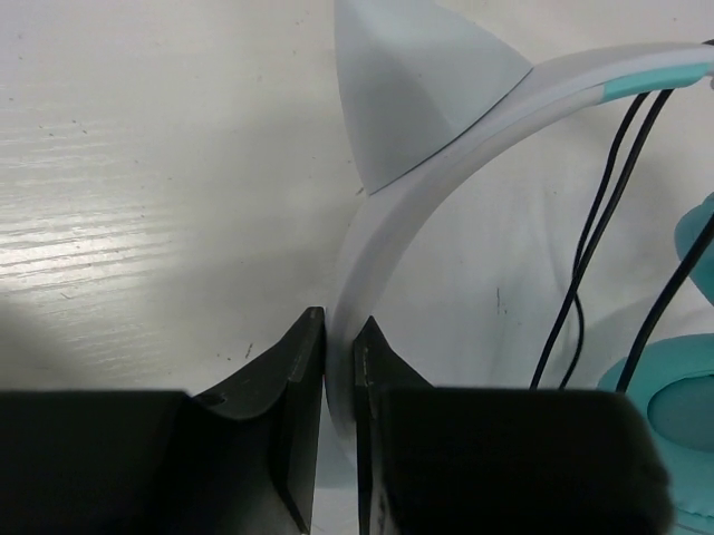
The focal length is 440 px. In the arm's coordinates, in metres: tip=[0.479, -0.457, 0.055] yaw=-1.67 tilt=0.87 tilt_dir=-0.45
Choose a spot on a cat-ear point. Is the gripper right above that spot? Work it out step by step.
Cat-ear point: pixel (407, 89)
Going straight down, the gripper lands at: (316, 308)
Offset right in the image ≈ -0.001 m
Offset up in the image ≈ 0.062 m
Image right, in the arm's axes = (cos(yaw), sin(yaw)) = (cos(-1.67), sin(-1.67)) = (-0.099, -0.995)
Image up, in the arm's axes = (-sin(yaw), cos(yaw)) = (0.995, -0.099)
Move = offset right * image right + offset up * image up = -0.001 * (-0.099, -0.995) + 0.062 * (0.995, -0.099) = (0.062, -0.005) m
Target = tip + move = (0.479, -0.457) + (0.062, -0.005) = (0.541, -0.462) m
Distance to move = sqrt(0.062^2 + (-0.005)^2) = 0.062 m
Lined up (within 0.02 m)? 0.062 >= 0.02, so no
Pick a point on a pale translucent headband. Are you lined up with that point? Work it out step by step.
Pale translucent headband: pixel (385, 223)
Going straight down, the gripper lands at: (316, 308)
Offset right in the image ≈ -0.003 m
Offset up in the image ≈ 0.032 m
Image right, in the arm's axes = (cos(yaw), sin(yaw)) = (cos(-1.67), sin(-1.67)) = (-0.099, -0.995)
Image up, in the arm's axes = (-sin(yaw), cos(yaw)) = (0.995, -0.099)
Move = offset right * image right + offset up * image up = -0.003 * (-0.099, -0.995) + 0.032 * (0.995, -0.099) = (0.032, 0.000) m
Target = tip + move = (0.479, -0.457) + (0.032, 0.000) = (0.511, -0.457) m
Distance to move = sqrt(0.032^2 + 0.000^2) = 0.032 m
Lined up (within 0.02 m)? 0.032 >= 0.02, so no
